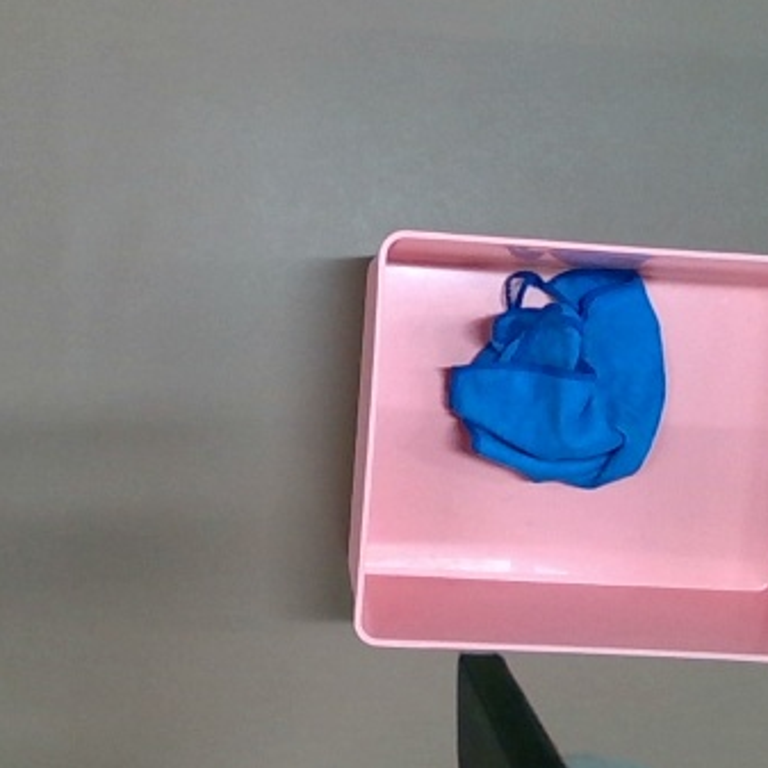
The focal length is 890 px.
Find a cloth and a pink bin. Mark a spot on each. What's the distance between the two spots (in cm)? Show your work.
Cloth: pixel (557, 399), depth ≈ 56.6 cm
Pink bin: pixel (748, 543), depth ≈ 62.5 cm
Difference across the image ≈ 19.0 cm
Depth difference = 62.5 − 56.6 = 5.9 cm
Straight-line distance = √(difference across the image² + depth difference²) = √(19.0² + 5.9²) = 19.9 cm
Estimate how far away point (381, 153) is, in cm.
59.7
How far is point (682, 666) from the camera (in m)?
0.630
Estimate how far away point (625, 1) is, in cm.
59.3
